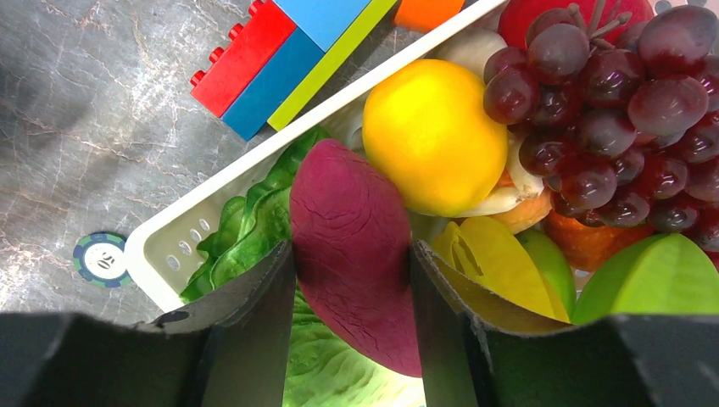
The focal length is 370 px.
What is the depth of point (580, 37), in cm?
12.8
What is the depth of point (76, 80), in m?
0.210
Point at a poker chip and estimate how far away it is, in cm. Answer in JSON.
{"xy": [98, 254], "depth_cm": 24.0}
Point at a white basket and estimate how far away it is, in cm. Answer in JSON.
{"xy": [163, 259], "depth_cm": 17.1}
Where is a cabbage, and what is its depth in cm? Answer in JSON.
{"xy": [333, 379], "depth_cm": 16.4}
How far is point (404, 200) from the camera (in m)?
0.166
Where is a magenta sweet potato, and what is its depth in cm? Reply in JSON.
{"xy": [348, 215], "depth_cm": 12.6}
